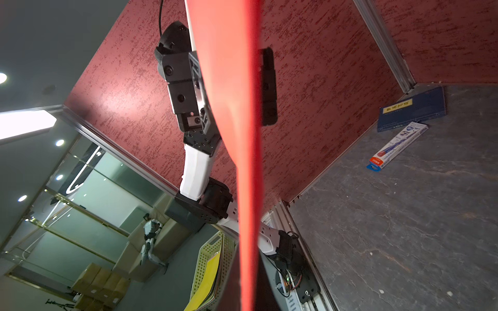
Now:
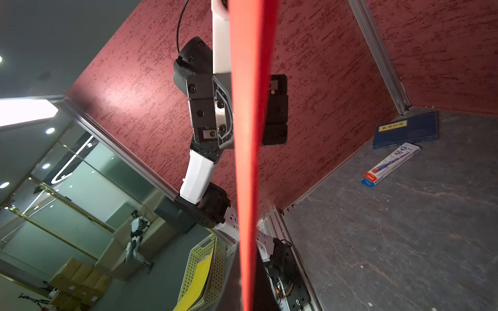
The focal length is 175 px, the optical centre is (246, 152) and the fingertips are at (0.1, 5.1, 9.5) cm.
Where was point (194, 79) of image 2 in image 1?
[170, 60]
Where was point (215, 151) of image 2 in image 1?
[209, 143]
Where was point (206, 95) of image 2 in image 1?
[185, 76]
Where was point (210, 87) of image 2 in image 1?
[188, 67]
